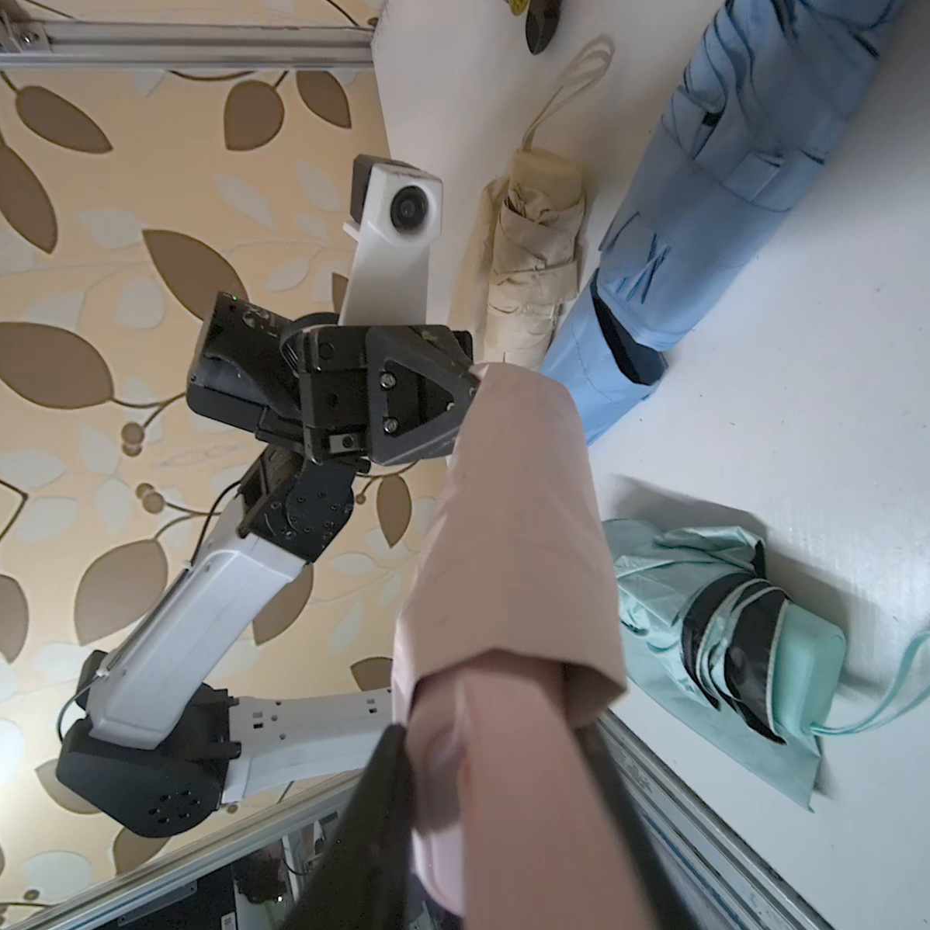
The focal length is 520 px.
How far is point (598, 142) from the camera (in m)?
0.318
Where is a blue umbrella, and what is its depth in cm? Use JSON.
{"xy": [781, 69], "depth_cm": 18.5}
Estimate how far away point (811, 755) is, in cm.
27.9
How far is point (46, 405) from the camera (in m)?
0.664
